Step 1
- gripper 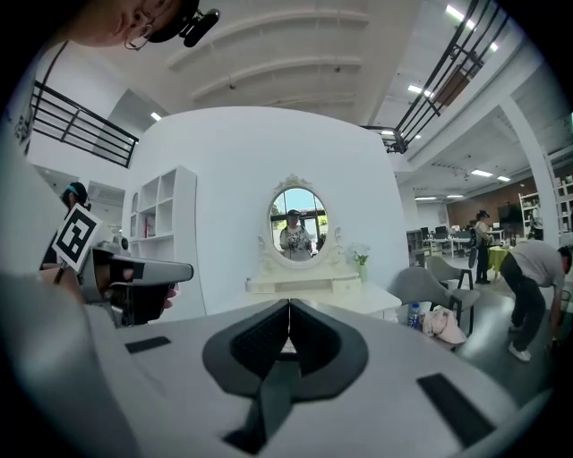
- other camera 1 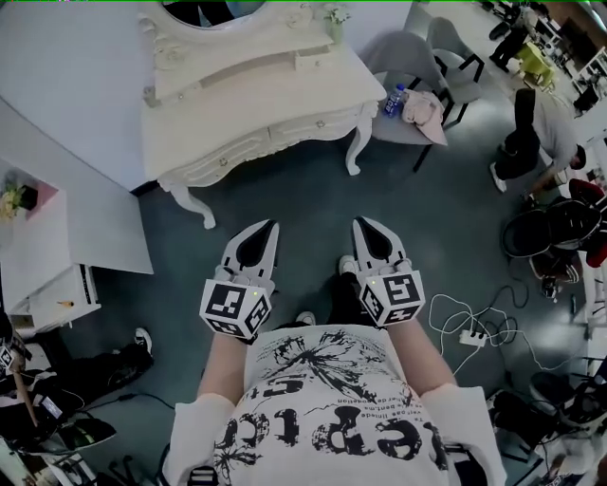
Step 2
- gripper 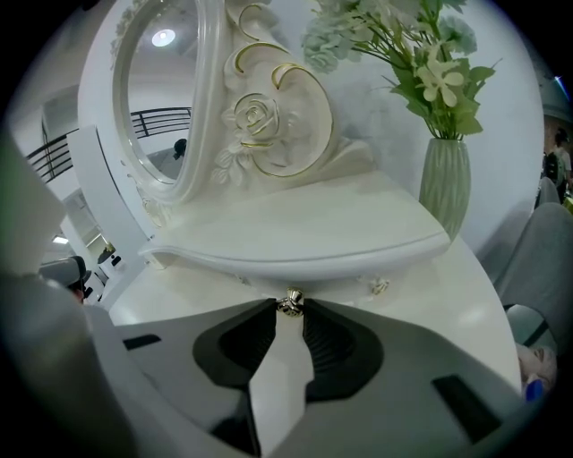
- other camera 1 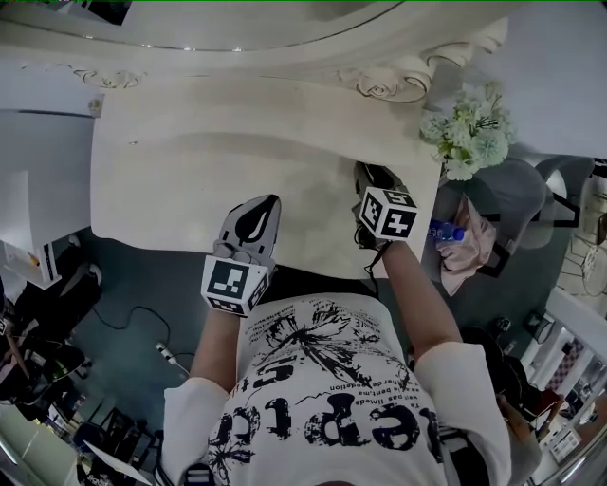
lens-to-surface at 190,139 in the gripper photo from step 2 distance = 163 millimeters
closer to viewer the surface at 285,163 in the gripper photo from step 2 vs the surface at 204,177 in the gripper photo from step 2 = The surface at 285,163 in the gripper photo from step 2
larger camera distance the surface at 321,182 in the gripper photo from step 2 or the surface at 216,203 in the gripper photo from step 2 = The surface at 216,203 in the gripper photo from step 2
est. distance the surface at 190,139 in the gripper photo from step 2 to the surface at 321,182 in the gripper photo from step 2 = 217 millimeters
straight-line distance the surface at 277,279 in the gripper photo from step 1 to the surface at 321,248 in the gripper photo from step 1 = 391 millimeters
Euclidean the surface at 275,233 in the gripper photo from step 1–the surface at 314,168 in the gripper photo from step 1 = 626 millimeters
